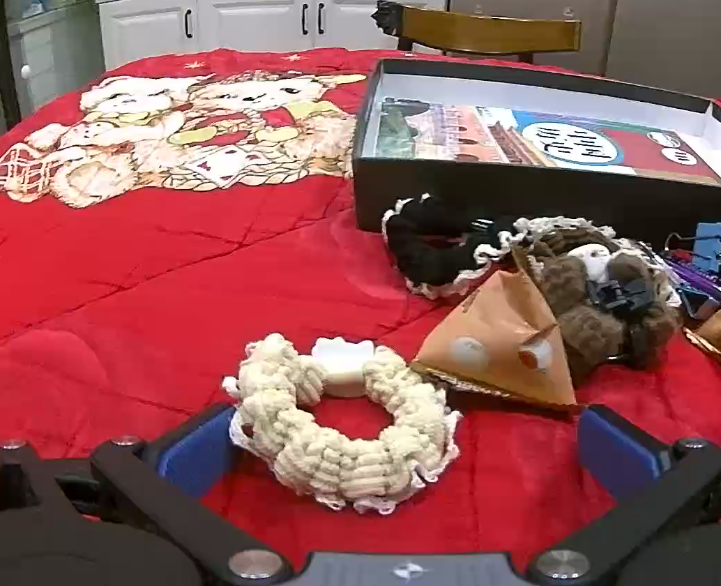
Depth to pixel 146,516, please.
7.2 centimetres.
camera to the blue binder clip at 708,247 longer than camera to the brown triangular packet at 499,351?
Yep.
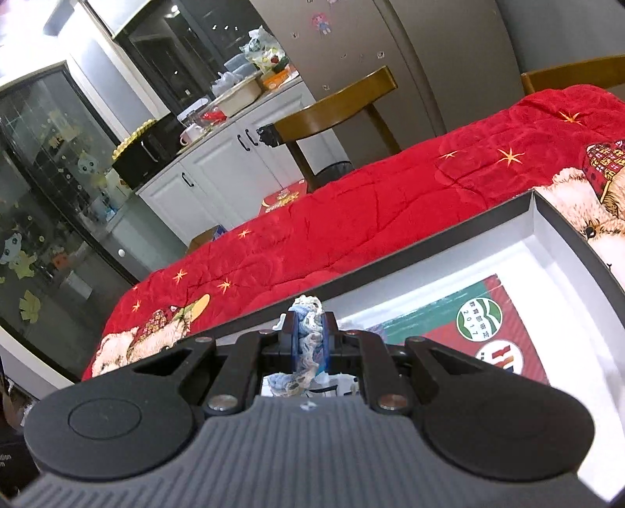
Depth to pixel 205,360, please.
7.7 centimetres.
camera to the blue scrunchie at 307,340 longer than camera to pixel 181,136?
Nope.
